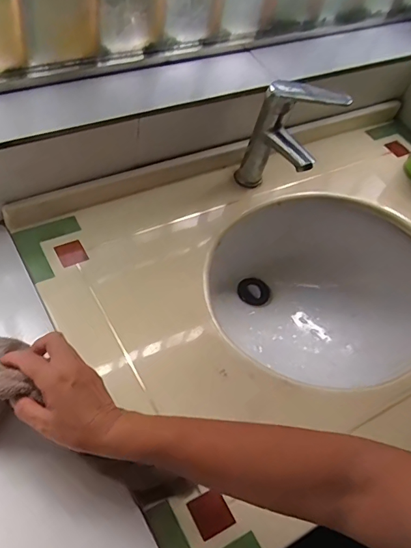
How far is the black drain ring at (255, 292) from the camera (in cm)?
86.6
